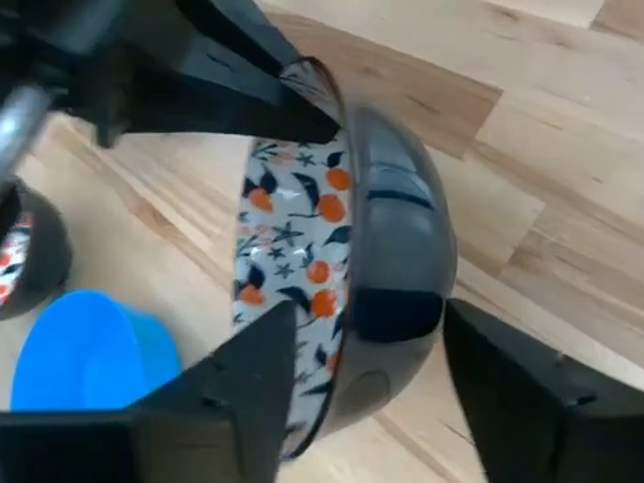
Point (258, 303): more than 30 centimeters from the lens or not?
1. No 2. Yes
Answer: 1.
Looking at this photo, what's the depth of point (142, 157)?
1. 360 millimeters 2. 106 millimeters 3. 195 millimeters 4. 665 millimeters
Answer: 1.
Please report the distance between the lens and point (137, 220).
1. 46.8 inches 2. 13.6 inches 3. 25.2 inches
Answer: 2.
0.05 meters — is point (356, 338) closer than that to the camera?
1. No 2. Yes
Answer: 1.
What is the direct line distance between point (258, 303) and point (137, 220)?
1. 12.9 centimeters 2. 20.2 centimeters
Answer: 2.
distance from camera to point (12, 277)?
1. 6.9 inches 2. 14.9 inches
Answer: 2.
